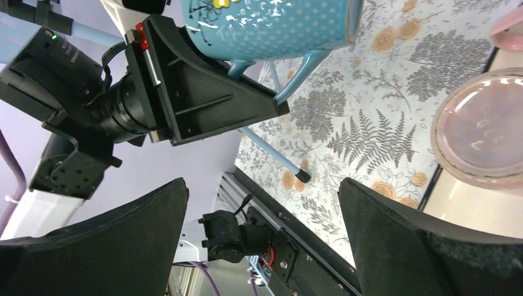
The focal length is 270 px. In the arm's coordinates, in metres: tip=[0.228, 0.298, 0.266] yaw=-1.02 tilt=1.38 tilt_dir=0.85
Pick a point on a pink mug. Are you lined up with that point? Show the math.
Pink mug: at (507, 40)
Spot straight below the gripper: (467, 211)
Error right in the picture ≈ 0.079 m
Error up in the picture ≈ 0.148 m
Picture right, in the arm's axes = (cos(yaw), sin(yaw)) = (cos(-1.02), sin(-1.02)) = (0.523, -0.852)
Picture up, in the arm's axes = (-sin(yaw), cos(yaw)) = (0.852, 0.523)
Move = error right × picture right + error up × picture up = 0.079 × (0.523, -0.852) + 0.148 × (0.852, 0.523) = (0.167, 0.010) m
Goal = tip + move = (0.228, 0.298) + (0.167, 0.010) = (0.395, 0.308) m
Length of the move = √(0.167² + 0.010²) = 0.167 m
Lined up (within 0.02 m)? 0.167 ≥ 0.02, so no
